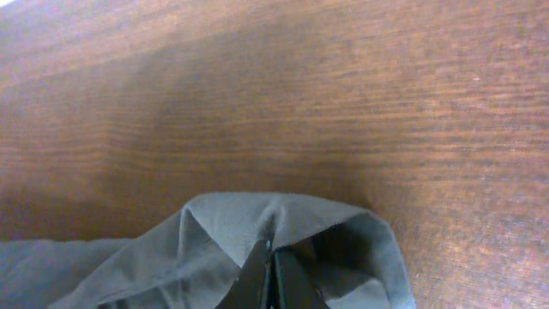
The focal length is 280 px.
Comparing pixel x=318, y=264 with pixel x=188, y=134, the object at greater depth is pixel x=188, y=134.
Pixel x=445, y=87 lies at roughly 13 cm from the camera.
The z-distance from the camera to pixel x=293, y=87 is 17 cm.
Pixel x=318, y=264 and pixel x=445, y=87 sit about 11 cm from each other.
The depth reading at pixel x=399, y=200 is 13 cm.
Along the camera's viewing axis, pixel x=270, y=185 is 16 cm out.
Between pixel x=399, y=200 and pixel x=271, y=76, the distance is 10 cm.
